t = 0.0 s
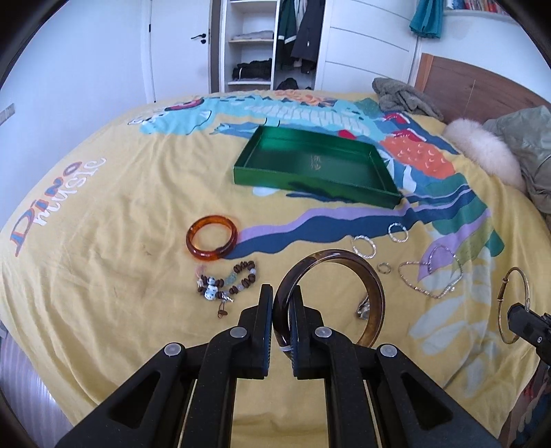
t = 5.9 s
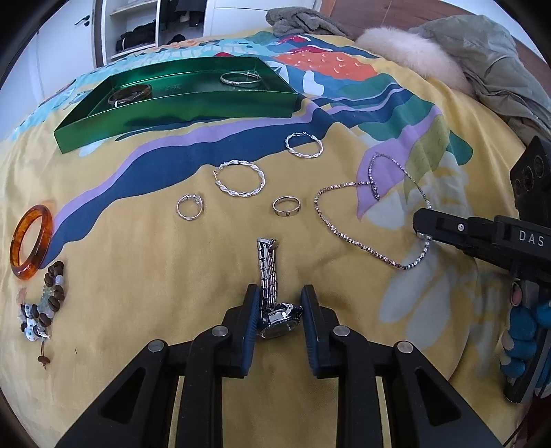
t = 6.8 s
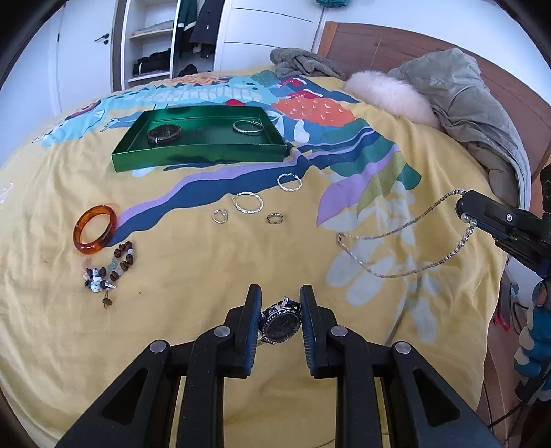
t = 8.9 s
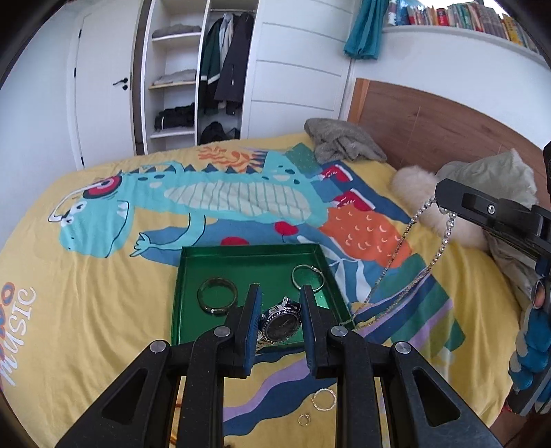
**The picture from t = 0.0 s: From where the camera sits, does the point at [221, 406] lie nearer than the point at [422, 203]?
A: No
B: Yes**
B

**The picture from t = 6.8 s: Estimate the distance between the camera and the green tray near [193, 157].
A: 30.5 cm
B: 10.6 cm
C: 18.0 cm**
A

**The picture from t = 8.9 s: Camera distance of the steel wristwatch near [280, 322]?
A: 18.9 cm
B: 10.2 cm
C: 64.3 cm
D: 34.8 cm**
B

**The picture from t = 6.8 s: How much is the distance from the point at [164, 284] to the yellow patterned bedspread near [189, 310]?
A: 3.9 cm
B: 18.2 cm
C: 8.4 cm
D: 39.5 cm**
A

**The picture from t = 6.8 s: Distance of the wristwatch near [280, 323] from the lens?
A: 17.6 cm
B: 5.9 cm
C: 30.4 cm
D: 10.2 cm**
D

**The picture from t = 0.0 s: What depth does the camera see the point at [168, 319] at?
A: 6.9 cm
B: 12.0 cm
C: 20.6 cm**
C

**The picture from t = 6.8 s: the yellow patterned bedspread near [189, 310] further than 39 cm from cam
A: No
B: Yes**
A

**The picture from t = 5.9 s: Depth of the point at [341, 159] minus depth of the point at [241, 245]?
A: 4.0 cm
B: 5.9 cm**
B

